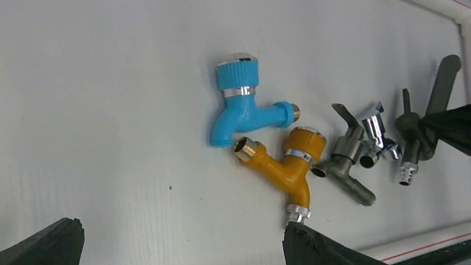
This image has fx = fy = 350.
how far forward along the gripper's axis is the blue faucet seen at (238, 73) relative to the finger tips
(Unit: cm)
19.0 cm
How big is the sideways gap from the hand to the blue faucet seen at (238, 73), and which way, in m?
0.049 m to the right
